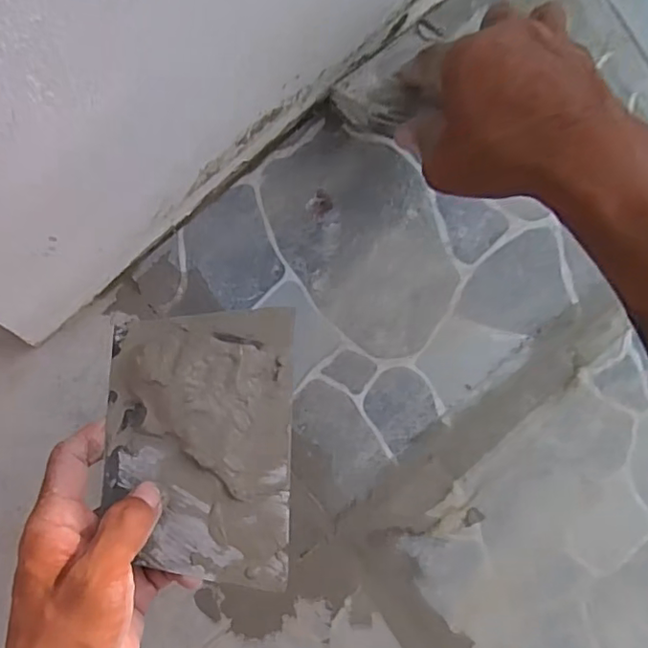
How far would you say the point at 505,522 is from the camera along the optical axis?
45.7cm

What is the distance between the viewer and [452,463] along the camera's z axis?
458 millimetres

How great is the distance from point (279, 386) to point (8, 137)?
0.160 m

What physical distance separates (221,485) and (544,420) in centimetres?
30.2

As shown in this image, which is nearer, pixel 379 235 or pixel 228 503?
pixel 228 503

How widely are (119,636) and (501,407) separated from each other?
346 mm

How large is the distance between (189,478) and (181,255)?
19.9 centimetres

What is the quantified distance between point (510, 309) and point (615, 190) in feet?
0.673

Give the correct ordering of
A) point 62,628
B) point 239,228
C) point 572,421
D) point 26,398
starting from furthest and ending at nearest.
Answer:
point 572,421
point 239,228
point 26,398
point 62,628

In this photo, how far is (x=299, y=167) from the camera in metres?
0.453

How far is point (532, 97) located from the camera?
12.32 inches

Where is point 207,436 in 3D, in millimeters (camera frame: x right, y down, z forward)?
(-57, 55, 271)

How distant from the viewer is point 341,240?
45.5 centimetres

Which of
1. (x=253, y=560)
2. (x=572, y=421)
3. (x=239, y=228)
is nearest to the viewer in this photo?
(x=253, y=560)

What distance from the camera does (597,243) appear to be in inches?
11.80

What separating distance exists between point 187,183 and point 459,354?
0.782 feet

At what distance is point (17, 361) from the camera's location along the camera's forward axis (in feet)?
1.224

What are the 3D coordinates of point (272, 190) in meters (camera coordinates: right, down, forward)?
(-0.042, -0.092, 0.445)

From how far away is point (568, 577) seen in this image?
46.3cm

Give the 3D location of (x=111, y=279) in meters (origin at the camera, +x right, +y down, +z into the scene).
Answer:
(-0.151, -0.031, 0.399)

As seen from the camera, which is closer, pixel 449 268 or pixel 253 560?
pixel 253 560

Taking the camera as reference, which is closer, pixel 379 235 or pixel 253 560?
pixel 253 560

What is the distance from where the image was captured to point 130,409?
27.7 cm
